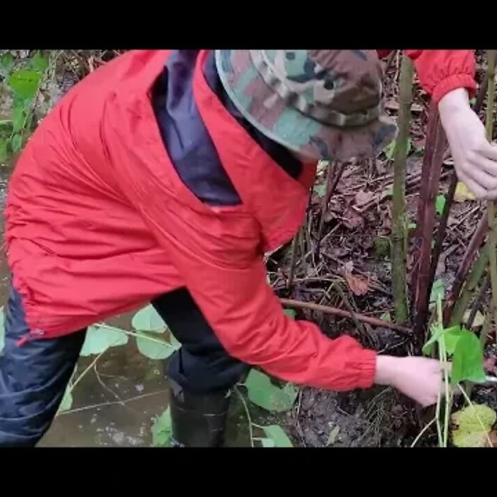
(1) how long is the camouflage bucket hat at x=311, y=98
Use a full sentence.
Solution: Tip to tip, the camouflage bucket hat at x=311, y=98 measures about 0.29 m.
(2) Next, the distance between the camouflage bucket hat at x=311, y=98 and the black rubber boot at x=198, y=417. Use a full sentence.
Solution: The distance separating the camouflage bucket hat at x=311, y=98 and the black rubber boot at x=198, y=417 is roughly 1.00 m.
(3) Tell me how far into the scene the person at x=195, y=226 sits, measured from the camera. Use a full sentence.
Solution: In this image, the depth of the person at x=195, y=226 is roughly 2.10 m.
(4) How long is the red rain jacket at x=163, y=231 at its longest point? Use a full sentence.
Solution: The longest side of the red rain jacket at x=163, y=231 is approximately 0.69 m.
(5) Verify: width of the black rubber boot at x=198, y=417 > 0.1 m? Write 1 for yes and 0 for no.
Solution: 1
